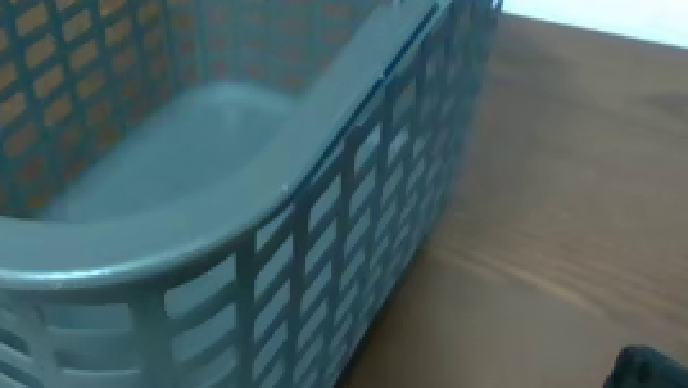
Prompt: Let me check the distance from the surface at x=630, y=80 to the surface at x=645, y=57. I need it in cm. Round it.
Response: Roughly 4 centimeters.

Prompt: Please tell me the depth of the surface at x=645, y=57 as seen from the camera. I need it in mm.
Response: Depth: 779 millimeters.

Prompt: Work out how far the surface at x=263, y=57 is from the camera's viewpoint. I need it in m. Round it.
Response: Somewhere near 0.67 meters.

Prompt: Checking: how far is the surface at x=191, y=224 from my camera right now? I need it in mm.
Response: The camera is 197 millimeters from the surface at x=191, y=224.

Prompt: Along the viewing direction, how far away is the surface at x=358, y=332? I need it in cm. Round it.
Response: The camera is 46 centimeters from the surface at x=358, y=332.

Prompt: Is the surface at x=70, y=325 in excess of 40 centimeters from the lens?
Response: no

